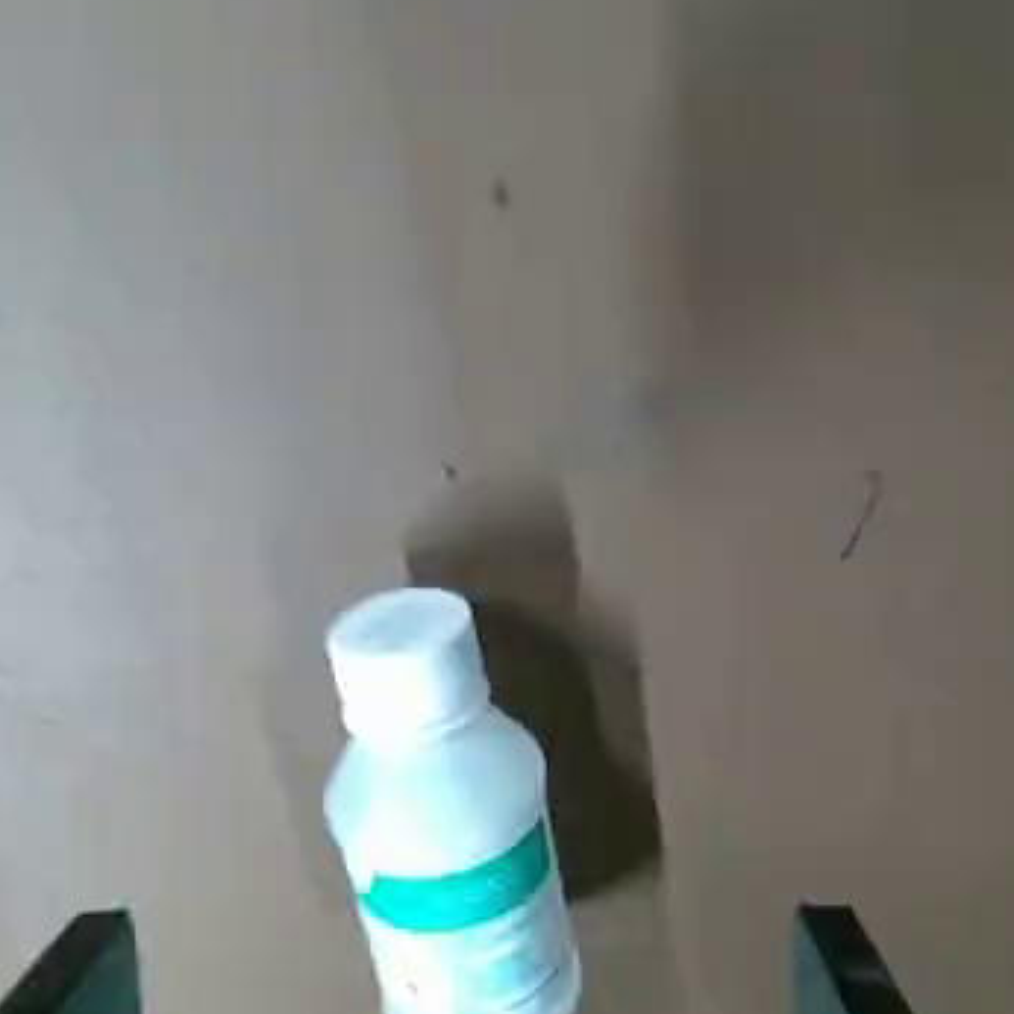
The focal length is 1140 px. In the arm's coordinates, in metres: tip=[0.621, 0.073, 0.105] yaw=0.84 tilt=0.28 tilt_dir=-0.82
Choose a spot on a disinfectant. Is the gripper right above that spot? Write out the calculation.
Disinfectant: at (439, 836)
Going straight down, the gripper lands at: (512, 599)
Error right in the picture ≈ -0.013 m
Error up in the picture ≈ -0.032 m
Picture right, in the arm's axes = (cos(yaw), sin(yaw)) = (cos(0.84), sin(0.84)) = (0.667, 0.745)
Picture up, in the arm's axes = (-sin(yaw), cos(yaw)) = (-0.745, 0.667)
Move = error right × picture right + error up × picture up = -0.013 × (0.667, 0.745) + (-0.032) × (-0.745, 0.667) = (0.015, -0.031) m
New position = tip + move = (0.621, 0.073) + (0.015, -0.031) = (0.636, 0.042) m
Length of the move = √(0.015² + (-0.031)²) = 0.034 m
Lined up (within 0.02 m)? 0.034 ≥ 0.02, so no
